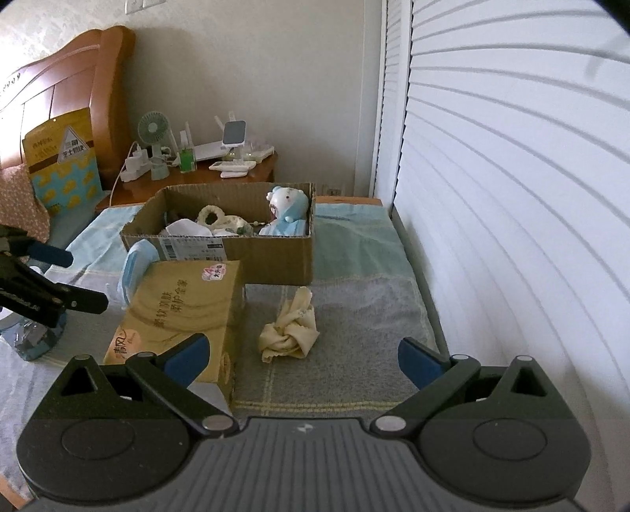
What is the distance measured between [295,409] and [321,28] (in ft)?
3.255

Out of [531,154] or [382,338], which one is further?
[382,338]

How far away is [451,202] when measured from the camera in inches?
10.70

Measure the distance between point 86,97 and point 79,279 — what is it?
82.2 cm

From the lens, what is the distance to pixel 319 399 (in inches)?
8.56

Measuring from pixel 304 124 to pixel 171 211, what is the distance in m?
0.684

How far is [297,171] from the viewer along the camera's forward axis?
1005mm

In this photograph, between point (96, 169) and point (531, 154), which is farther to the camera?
point (96, 169)

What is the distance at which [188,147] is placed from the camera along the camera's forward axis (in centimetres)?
77.4

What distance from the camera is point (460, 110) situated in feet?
0.748

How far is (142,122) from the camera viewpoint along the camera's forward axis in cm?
68.9

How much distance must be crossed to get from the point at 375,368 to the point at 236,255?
175mm

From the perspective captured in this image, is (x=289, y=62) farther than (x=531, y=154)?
Yes

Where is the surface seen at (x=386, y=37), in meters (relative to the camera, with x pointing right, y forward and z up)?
(0.235, 0.632, 0.681)

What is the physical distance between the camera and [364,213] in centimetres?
45.3

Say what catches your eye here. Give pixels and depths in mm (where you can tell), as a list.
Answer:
- box [271, 252]: 295 mm
- masks [136, 267]: 244 mm
- knotted cream cloth [291, 327]: 243 mm
- headboard [58, 99]

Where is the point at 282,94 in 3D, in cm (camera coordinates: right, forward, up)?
(-7.4, 83.6, 57.6)

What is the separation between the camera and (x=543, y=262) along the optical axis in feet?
0.433
